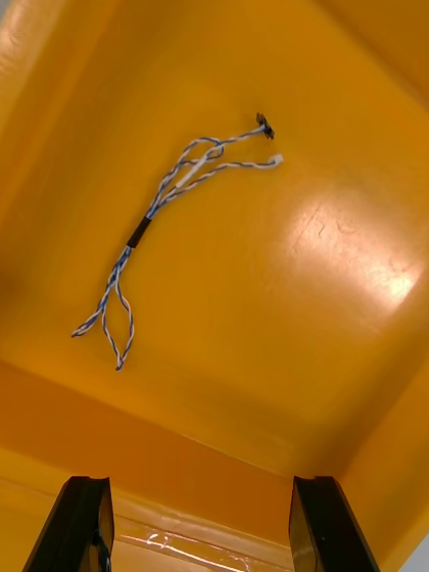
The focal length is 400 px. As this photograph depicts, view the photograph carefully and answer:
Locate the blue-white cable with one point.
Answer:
[139,234]

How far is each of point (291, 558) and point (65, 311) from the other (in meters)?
0.204

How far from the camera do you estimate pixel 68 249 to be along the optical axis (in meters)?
0.225

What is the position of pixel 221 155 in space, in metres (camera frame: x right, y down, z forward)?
(0.004, -0.074, 0.229)

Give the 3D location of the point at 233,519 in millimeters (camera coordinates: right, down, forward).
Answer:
(11, 138, 234)

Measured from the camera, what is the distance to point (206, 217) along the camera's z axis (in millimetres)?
237

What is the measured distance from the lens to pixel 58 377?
24.5cm

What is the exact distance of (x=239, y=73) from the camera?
22.0cm

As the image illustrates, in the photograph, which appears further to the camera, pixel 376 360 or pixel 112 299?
pixel 376 360

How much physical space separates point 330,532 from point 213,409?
0.199 metres

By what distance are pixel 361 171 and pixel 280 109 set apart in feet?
0.209

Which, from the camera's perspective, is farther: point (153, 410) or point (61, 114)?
point (153, 410)

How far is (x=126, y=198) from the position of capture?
0.736ft

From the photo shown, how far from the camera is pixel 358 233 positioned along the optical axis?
0.860 ft

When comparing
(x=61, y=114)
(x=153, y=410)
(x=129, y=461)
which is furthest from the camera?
(x=153, y=410)

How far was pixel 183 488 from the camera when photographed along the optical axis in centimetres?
23.3

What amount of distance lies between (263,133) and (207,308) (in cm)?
10.8

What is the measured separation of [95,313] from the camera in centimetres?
23.4
